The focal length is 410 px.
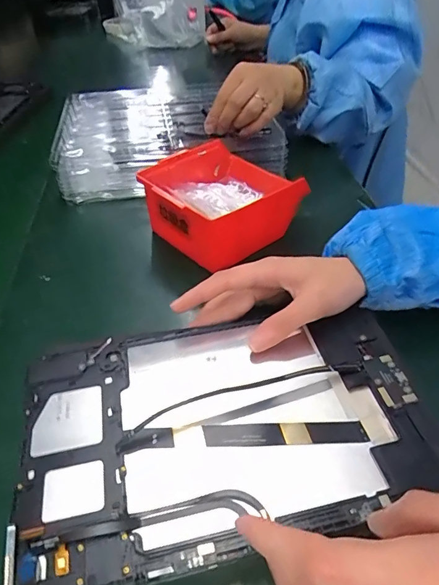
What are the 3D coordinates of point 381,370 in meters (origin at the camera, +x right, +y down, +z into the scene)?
(0.109, 0.052, 0.276)

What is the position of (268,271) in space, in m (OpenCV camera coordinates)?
(0.036, -0.016, 0.309)

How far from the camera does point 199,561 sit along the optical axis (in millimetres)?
199

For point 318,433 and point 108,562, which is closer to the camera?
point 108,562

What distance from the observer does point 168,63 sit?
2.996ft

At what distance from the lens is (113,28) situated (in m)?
1.032

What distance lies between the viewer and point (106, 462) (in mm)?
241

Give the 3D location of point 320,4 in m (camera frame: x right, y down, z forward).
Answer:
(0.140, -0.399, 0.581)

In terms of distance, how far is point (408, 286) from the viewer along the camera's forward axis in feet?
1.011

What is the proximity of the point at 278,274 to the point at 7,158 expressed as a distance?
0.540 m

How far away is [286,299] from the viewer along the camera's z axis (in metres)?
0.339

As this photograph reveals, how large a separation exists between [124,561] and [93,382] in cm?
11.5

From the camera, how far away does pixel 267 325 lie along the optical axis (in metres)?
0.289

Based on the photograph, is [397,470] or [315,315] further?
[315,315]

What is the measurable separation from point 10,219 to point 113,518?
47.7 centimetres

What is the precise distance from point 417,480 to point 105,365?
0.671 ft

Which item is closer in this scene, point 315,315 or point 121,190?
point 315,315

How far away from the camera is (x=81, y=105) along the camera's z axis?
1.943 feet

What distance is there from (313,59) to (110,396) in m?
0.482

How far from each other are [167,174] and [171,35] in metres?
0.687

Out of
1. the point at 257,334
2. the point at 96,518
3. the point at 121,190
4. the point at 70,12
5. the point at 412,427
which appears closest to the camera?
the point at 96,518

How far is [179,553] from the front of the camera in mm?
202

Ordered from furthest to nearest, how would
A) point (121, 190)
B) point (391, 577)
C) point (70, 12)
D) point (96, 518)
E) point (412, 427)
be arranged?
point (70, 12)
point (121, 190)
point (412, 427)
point (96, 518)
point (391, 577)
